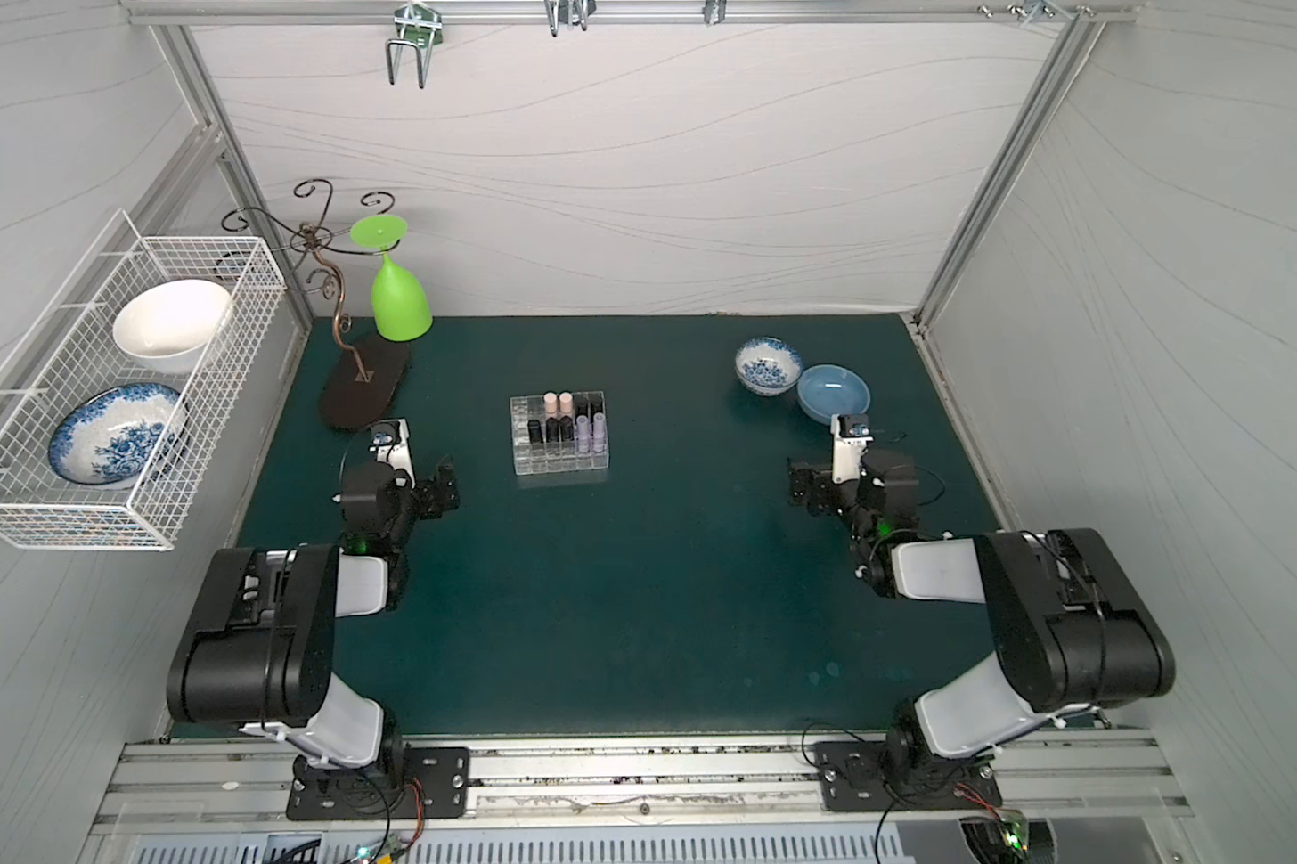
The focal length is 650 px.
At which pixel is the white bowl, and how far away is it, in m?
(172, 336), 0.719 m
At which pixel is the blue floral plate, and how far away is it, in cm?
(107, 436), 65.4 cm
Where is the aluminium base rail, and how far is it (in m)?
(519, 782), 0.758 m
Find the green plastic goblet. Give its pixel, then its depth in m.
(402, 313), 0.941 m
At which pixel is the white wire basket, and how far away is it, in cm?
(105, 417), 65.4 cm
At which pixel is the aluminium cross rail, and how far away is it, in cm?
(614, 4), 80.7 cm
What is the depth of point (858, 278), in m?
1.22
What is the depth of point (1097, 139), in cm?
87.0
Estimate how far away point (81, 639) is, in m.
0.70
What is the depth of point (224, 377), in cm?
68.6
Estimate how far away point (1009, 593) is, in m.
0.50
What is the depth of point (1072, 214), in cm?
91.5
